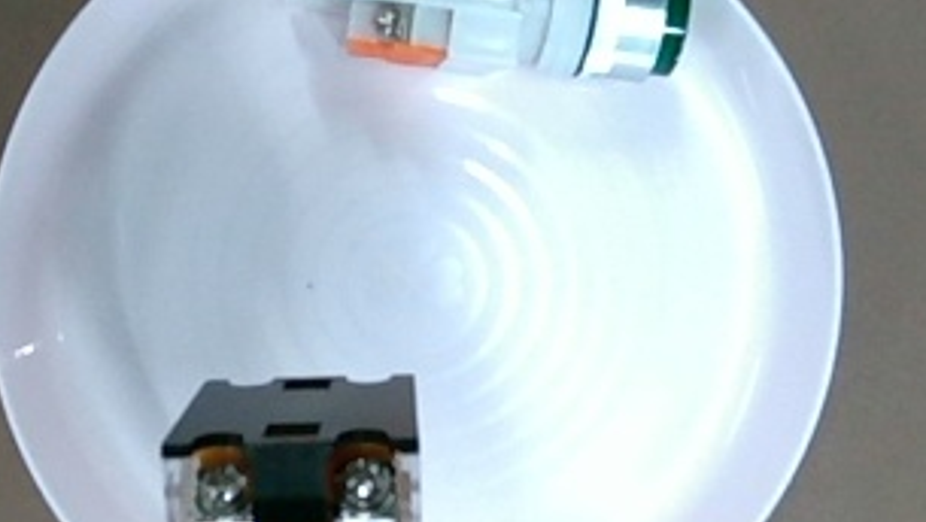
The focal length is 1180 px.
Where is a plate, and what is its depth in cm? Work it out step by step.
Location: (596, 262)
Endpoints: (5, 160), (833, 353)
Size in the image = √((833 - 5)² + (353 - 160)²) = 850 px
Actual size ≈ 18.3 cm
Depth = focal length · actual size / size in the image = 1180 · 18.3 / 850 = 25.4 cm
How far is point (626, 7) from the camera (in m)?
0.232
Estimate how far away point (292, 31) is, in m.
0.260
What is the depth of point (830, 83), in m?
0.266
